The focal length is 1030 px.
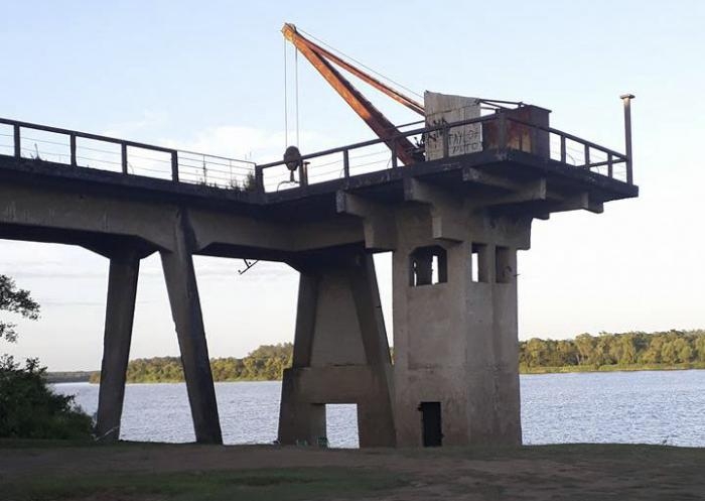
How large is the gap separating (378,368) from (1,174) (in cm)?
1544

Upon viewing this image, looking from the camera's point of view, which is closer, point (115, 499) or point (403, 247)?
point (115, 499)

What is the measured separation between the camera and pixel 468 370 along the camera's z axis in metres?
30.6

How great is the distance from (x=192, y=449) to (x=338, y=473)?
7.42 meters

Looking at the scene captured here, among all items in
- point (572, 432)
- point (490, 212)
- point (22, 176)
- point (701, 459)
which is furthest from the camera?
point (572, 432)

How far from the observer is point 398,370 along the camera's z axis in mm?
32219

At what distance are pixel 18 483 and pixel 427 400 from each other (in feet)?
54.7

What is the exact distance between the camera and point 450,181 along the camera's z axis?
2964 cm

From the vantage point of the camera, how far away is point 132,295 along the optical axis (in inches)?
1228

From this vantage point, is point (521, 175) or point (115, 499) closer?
point (115, 499)

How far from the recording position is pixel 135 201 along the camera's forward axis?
30016mm

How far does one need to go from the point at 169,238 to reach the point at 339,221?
621cm

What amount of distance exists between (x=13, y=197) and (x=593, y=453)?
53.7 ft

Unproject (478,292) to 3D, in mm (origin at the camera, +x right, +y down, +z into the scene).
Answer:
(3854, 1290, 31359)

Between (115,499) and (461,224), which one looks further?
(461,224)

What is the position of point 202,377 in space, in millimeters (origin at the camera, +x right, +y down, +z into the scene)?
(-4464, 3788, 30703)

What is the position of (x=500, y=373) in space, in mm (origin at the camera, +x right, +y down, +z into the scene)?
(4577, 3811, 31906)

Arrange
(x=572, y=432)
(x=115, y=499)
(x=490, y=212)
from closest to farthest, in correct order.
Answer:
(x=115, y=499), (x=490, y=212), (x=572, y=432)

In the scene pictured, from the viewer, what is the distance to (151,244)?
30.6m

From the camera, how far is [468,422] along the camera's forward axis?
30.3m

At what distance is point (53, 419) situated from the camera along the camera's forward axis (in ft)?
93.7

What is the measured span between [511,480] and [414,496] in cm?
225

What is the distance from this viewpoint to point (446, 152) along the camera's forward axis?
93.4ft
